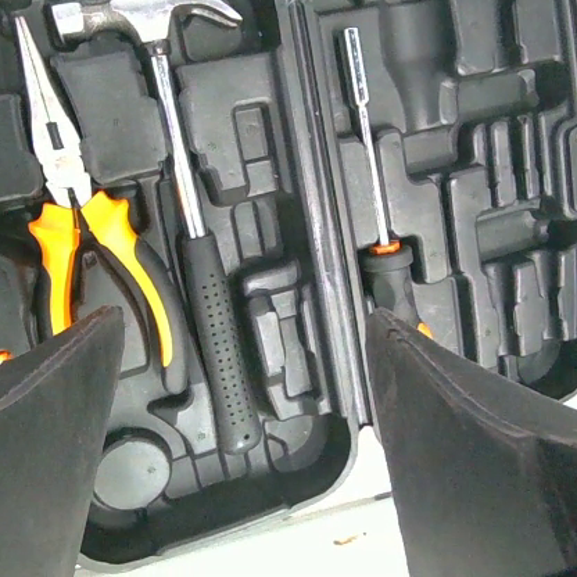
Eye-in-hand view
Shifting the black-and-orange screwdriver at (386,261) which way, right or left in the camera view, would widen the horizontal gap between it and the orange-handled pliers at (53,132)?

Right

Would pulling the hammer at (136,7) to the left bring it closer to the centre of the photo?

No

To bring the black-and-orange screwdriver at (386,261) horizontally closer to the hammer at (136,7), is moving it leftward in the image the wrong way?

No

